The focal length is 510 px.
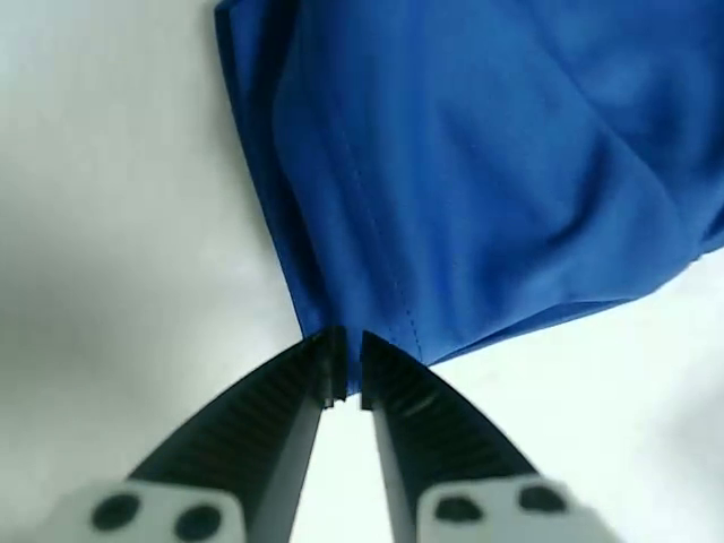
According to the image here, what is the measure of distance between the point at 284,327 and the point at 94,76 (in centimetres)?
8.1

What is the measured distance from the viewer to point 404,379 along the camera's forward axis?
0.111 metres

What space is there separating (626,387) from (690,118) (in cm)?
8.6

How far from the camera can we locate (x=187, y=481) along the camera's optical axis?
3.16 inches

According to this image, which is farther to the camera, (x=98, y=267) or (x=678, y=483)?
(x=678, y=483)

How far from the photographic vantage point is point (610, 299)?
15.3cm

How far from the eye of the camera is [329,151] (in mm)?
127

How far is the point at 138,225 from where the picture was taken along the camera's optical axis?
0.450 ft

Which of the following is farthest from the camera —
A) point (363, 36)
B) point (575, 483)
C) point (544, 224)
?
point (575, 483)

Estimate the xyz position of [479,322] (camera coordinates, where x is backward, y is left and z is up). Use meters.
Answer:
(-0.143, -0.030, -0.014)

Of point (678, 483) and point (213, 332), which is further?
point (678, 483)

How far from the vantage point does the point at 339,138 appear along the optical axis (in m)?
0.126

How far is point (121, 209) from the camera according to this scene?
136mm

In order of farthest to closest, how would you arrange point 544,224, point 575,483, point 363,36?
point 575,483 > point 544,224 > point 363,36

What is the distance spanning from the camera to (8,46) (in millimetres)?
124

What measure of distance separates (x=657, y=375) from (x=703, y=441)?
0.109 feet

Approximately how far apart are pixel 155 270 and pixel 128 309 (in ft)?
0.043

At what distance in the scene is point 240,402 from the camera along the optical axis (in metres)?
0.101

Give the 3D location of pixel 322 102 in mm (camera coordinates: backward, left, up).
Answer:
(-123, 12, 41)

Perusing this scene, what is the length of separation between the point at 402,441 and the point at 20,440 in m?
0.119

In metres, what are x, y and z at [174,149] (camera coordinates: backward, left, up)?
(-0.134, 0.052, 0.032)

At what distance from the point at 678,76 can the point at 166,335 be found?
0.543 feet
